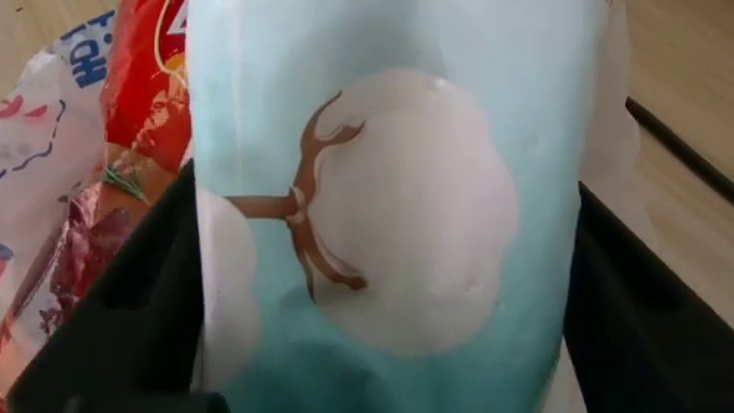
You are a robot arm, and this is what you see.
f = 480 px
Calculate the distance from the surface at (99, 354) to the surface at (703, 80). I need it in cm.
Just about 28.4 cm.
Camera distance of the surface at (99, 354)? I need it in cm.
The camera is 6.7 cm from the surface at (99, 354).
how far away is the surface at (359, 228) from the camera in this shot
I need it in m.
Approximately 0.075 m.
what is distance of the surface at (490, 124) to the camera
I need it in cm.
It's roughly 7.4 cm from the lens.
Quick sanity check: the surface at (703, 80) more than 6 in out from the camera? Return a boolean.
True
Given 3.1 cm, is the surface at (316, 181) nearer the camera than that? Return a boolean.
False
